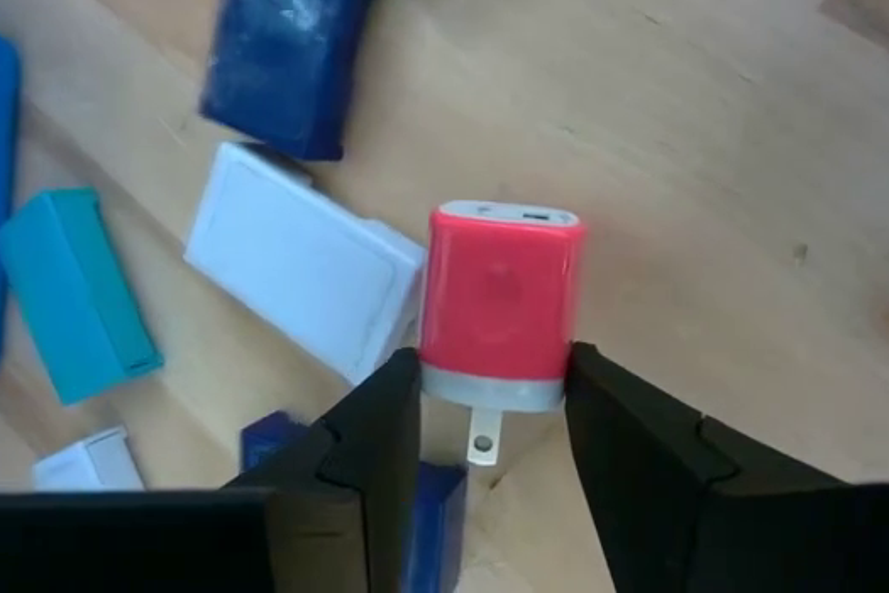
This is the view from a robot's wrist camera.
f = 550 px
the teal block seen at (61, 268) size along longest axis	6.3 centimeters
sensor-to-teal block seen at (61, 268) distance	17.0 centimeters
